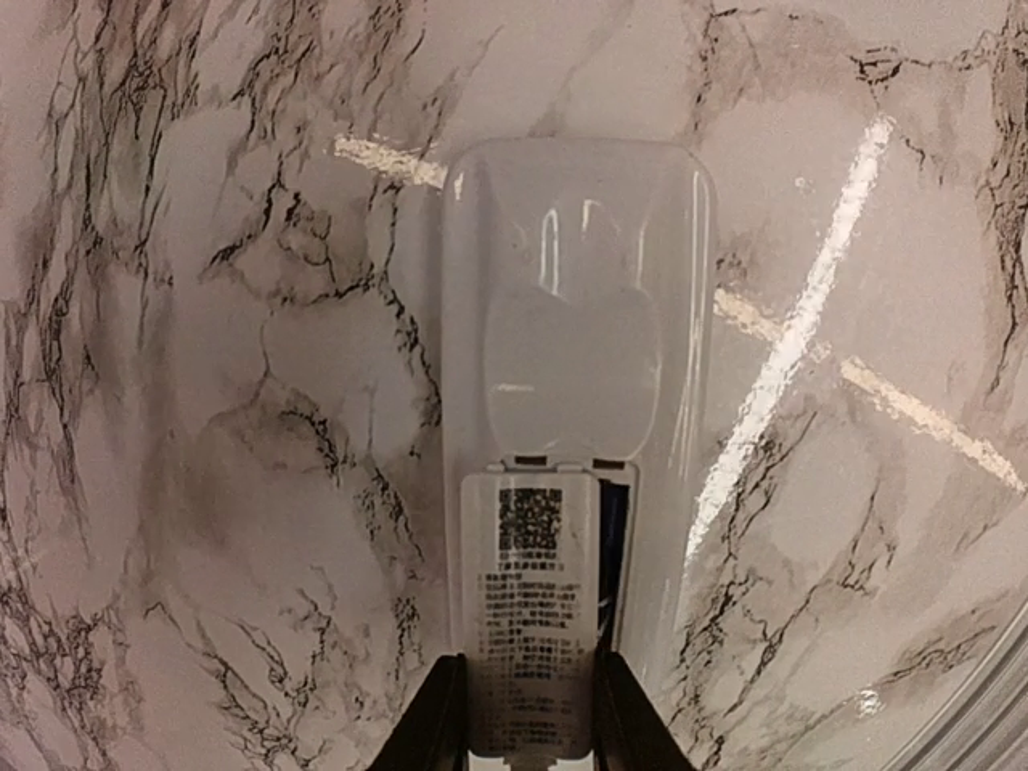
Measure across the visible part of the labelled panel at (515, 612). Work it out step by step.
True span ≈ 2.4 cm
Edges: (461, 612), (598, 612)
Span in the image = 598 − 461 = 137 px
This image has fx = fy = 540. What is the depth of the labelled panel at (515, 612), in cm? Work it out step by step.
Depth = focal length × true span / span in the image = 540 × 2.4 / 137 = 9.5 cm
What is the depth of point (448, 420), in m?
0.113
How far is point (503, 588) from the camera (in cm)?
9.0
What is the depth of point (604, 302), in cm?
9.2
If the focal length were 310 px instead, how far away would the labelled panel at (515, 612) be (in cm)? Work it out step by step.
Depth = focal length × true span / span in the image = 310 × 2.4 / 137 = 5.4 cm
